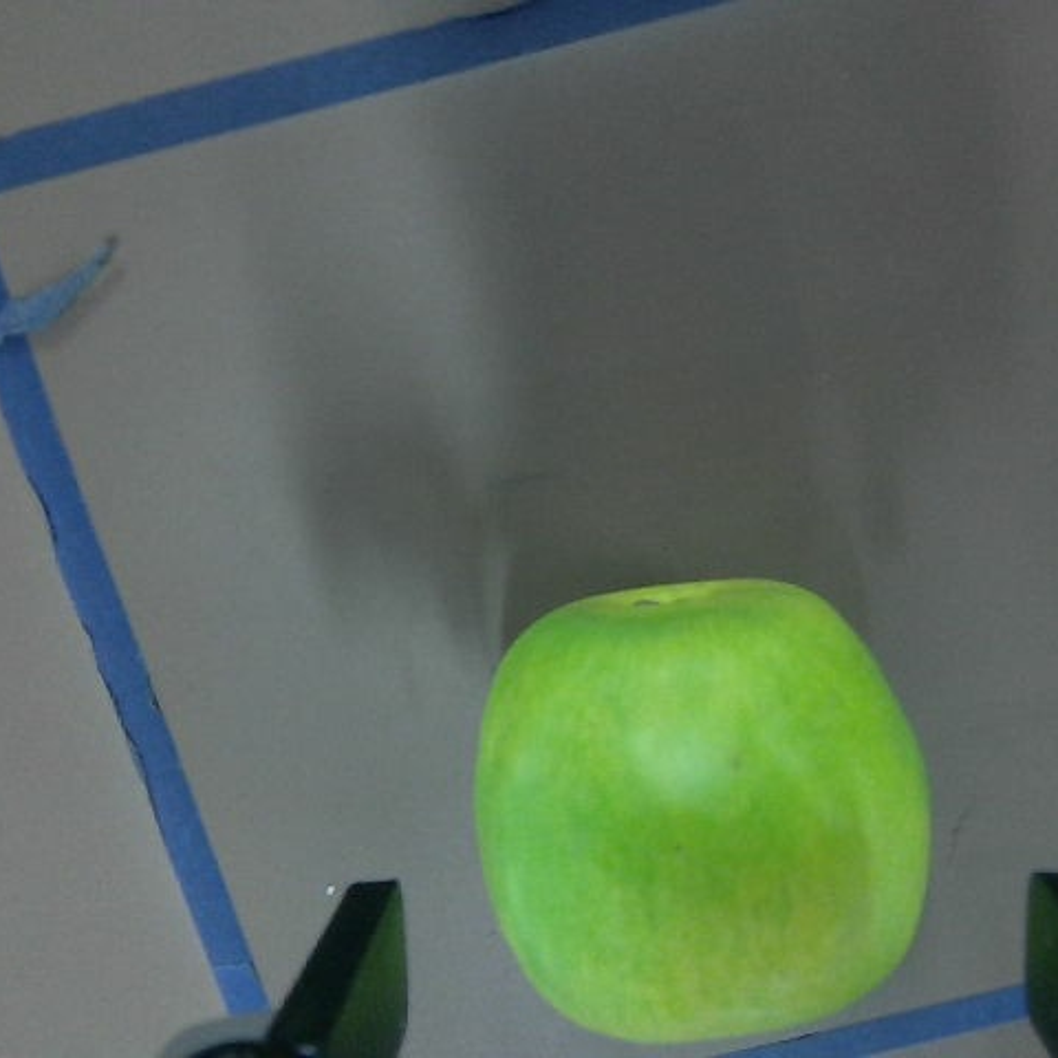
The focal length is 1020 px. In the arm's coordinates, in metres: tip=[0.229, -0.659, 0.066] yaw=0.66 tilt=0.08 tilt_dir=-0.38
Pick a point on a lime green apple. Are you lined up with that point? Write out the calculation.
Lime green apple: at (704, 781)
Spot straight below the gripper: (708, 898)
Error right in the picture ≈ 0.000 m
Error up in the picture ≈ 0.018 m
Picture right, in the arm's axes = (cos(yaw), sin(yaw)) = (cos(0.66), sin(0.66)) = (0.790, 0.613)
Picture up, in the arm's axes = (-sin(yaw), cos(yaw)) = (-0.613, 0.790)
Move = error right × picture right + error up × picture up = 0.000 × (0.790, 0.613) + 0.018 × (-0.613, 0.790) = (-0.011, 0.014) m
Goal = tip + move = (0.229, -0.659) + (-0.011, 0.014) = (0.218, -0.645) m
Length of the move = √((-0.011)² + 0.014²) = 0.018 m
Lined up (within 0.02 m)? 0.018 < 0.02, so yes
